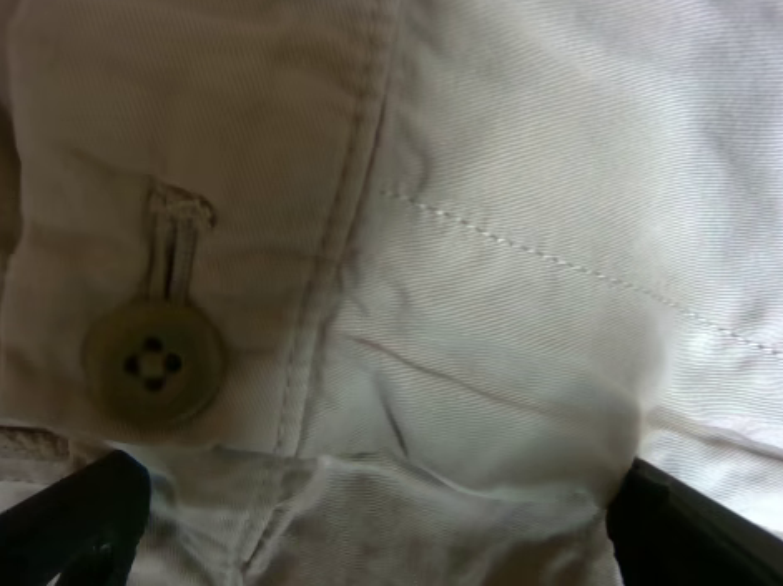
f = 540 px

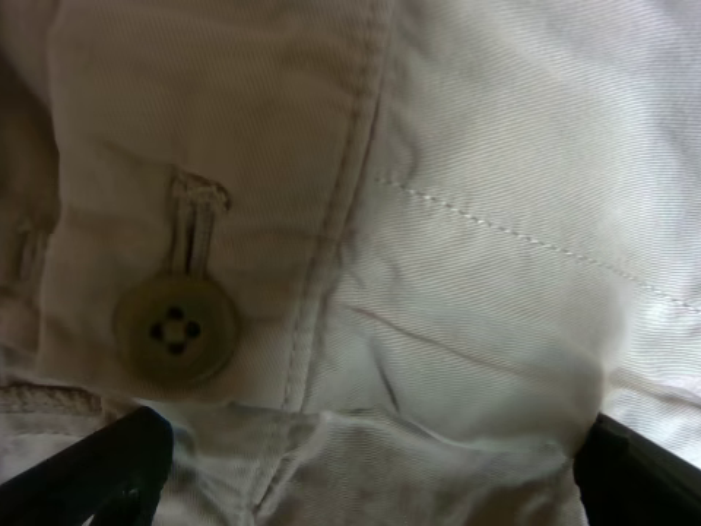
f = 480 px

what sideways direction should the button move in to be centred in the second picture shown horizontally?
right

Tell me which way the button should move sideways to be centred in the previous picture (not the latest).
right

